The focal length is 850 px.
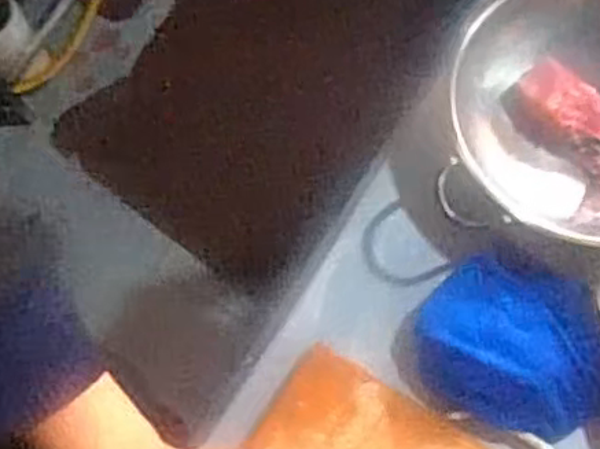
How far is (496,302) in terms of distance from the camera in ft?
2.144

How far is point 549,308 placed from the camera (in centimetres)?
64.3

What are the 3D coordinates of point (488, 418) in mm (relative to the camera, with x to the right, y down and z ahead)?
(144, 148, 636)

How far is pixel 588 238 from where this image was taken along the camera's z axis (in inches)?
25.00

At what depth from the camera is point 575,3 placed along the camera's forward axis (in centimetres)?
66.8

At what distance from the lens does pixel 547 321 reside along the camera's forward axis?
2.108 ft

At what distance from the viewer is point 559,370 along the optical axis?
2.078 feet

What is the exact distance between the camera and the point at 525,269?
0.651m

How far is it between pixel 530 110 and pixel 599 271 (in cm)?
14.5

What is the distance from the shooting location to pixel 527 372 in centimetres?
63.9

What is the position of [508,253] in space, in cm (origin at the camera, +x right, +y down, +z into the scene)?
(16.4, 2.3, 65.4)

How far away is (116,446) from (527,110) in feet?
1.376

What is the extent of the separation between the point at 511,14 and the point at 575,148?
12.2cm

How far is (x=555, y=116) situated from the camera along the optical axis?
675 mm

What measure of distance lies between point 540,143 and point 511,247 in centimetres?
9.7

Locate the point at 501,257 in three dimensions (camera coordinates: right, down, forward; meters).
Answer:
(0.159, 0.026, 0.655)
